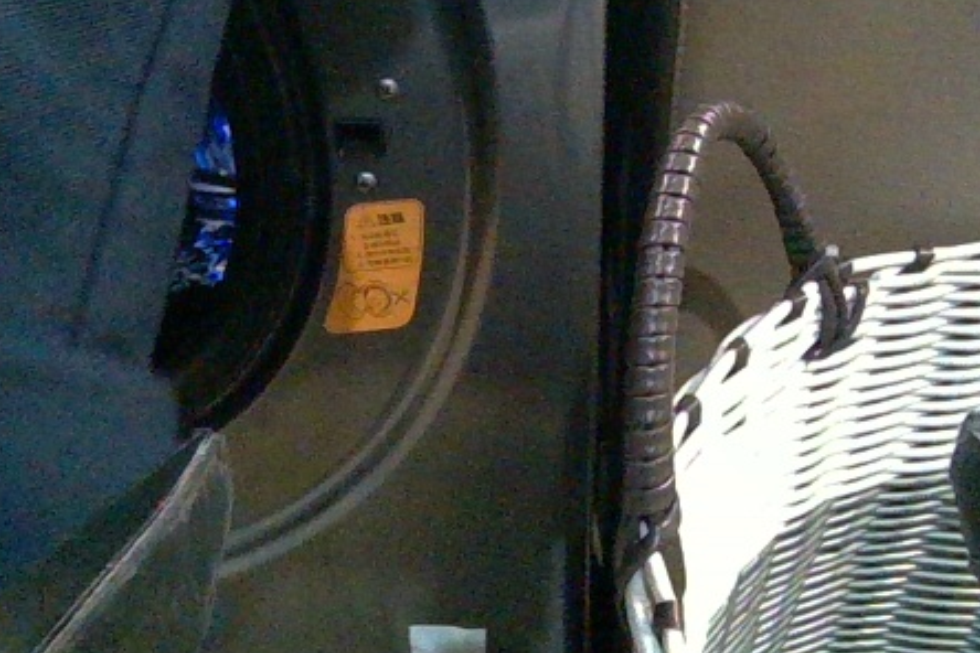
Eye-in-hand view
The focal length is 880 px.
Lateral shift needed to align the end effector with the woven basket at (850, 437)? Roughly is fine.
14 cm to the right

The gripper tips — how far from the yellow sticker? Roughly is fine.
26 cm

how far to the dark handle from the fingertips
Roughly is fine.
11 cm

